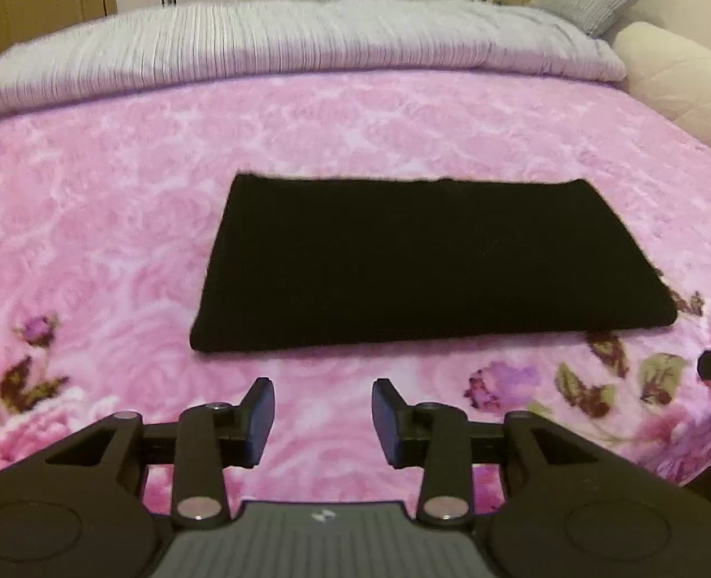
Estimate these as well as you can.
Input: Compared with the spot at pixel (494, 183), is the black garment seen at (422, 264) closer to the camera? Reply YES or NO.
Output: YES
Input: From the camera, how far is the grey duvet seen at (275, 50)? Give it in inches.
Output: It's about 32.4 inches away.
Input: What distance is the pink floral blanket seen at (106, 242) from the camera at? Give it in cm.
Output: Its depth is about 39.4 centimeters.
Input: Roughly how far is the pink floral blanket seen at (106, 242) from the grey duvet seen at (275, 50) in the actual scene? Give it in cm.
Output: Roughly 65.5 centimeters.
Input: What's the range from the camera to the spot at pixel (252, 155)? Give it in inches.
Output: 21.8 inches from the camera.
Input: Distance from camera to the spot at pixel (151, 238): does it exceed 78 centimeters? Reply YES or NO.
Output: NO
